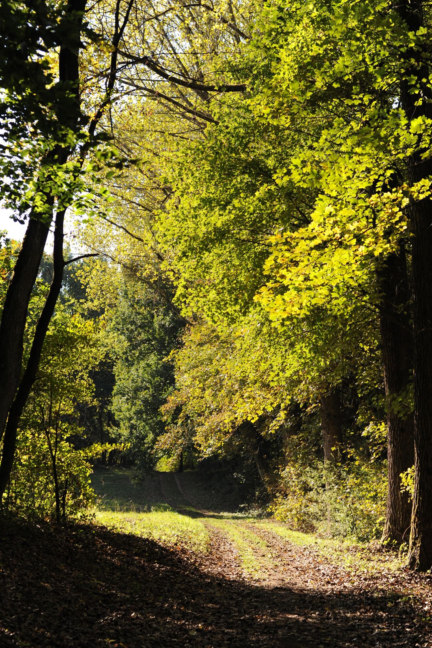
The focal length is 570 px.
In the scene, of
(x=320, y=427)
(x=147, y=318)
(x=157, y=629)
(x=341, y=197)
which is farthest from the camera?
(x=147, y=318)

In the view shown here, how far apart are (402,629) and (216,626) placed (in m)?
2.18

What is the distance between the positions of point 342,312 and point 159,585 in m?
5.54

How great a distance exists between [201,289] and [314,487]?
9955 millimetres

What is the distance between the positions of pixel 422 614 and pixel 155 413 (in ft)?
109

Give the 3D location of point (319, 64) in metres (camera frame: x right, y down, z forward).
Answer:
(1.67, -4.18, 8.89)

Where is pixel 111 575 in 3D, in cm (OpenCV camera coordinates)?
(-158, 382, 886)

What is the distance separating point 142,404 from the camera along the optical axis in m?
39.3

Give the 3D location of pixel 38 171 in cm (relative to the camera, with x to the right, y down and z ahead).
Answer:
(-180, -155, 576)

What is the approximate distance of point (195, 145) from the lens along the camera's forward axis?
12342 millimetres

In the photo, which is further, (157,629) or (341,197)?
(341,197)

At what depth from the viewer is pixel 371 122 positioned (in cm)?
802

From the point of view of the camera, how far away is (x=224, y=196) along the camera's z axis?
12020 millimetres

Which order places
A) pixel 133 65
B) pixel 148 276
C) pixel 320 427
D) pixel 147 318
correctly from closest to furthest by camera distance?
pixel 133 65, pixel 320 427, pixel 148 276, pixel 147 318

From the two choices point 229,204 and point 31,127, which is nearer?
point 31,127

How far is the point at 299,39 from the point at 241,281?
512cm

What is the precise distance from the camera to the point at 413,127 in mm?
7219

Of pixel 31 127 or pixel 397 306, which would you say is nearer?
pixel 31 127

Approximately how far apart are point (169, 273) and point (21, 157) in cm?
1034

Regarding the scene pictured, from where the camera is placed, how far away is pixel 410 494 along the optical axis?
11.2m

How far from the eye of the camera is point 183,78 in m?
17.0

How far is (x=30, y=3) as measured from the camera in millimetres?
3760

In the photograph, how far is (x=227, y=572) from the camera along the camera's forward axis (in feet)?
37.0
